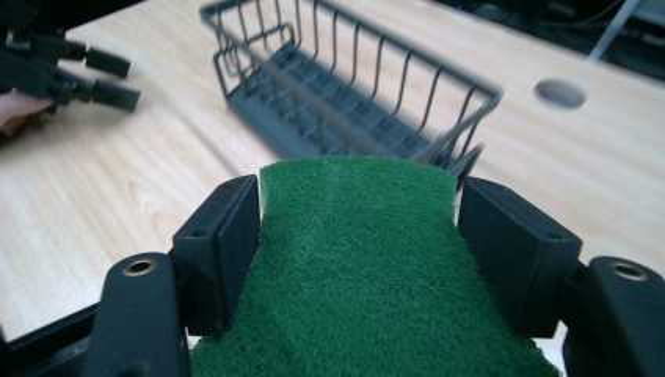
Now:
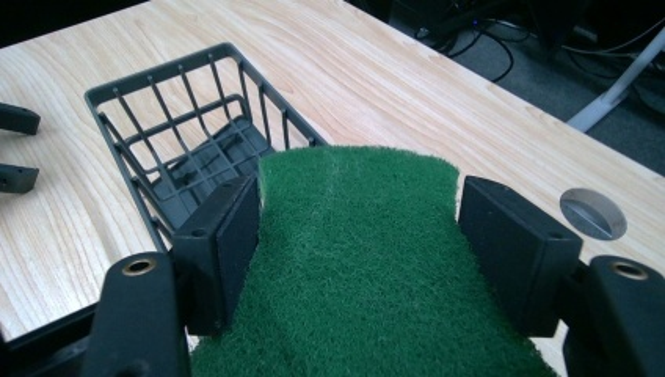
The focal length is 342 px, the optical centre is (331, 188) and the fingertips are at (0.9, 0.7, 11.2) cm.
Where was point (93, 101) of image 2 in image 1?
[206, 15]
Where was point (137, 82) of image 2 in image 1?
[229, 3]
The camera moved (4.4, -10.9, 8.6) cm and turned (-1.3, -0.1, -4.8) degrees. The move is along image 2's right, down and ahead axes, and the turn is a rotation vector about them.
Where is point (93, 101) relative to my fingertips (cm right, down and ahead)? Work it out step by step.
In image 1: (206, 15)
Lens distortion: small
Without the rotation = (206, 15) rotated by (1.3, 0.1, 4.8) degrees = (221, -5)
Shift in x = 221 − 93 = 128 px
Pixels from centre = 221 − 331 = -110 px
Depth = (focal length × move right − pixels from centre × move ahead) ÷ shift = (342 × 4.4 − (-110) × 8.6) ÷ 128 = (1504.8 − (-946)) ÷ 128 = 2450.8 ÷ 128 = 19.1 cm
Right of the camera ≈ -13.5 cm
Down from the camera ≈ -4.9 cm
From the fingertips = (right, down, depth) − fingertips = (-13.5, -4.9, 19.1) − (0.9, 0.7, 11.2) = (-14.4, -5.6, 7.9) cm
If I closed now, would that point be between the fingertips? no
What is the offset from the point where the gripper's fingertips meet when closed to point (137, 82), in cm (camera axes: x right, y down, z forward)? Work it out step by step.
In image 1: (229, 3)
Lens distortion: small
Without the rotation = (229, 3) rotated by (1.3, 0.1, 4.8) degrees = (245, -15)
Shift in x = 245 − 137 = 108 px
Pixels from centre = 245 − 331 = -86 px
Depth = (focal length × move right − pixels from centre × move ahead) ÷ shift = (342 × 4.4 − (-86) × 8.6) ÷ 108 = (1504.8 − (-739.6)) ÷ 108 = 2244.4 ÷ 108 = 20.8 cm
Right of the camera ≈ -12.0 cm
Down from the camera ≈ -6.5 cm
From the fingertips = (right, down, depth) − fingertips = (-12.0, -6.5, 20.8) − (0.9, 0.7, 11.2) = (-12.9, -7.2, 9.6) cm
If I closed now, would that point be between the fingertips? no
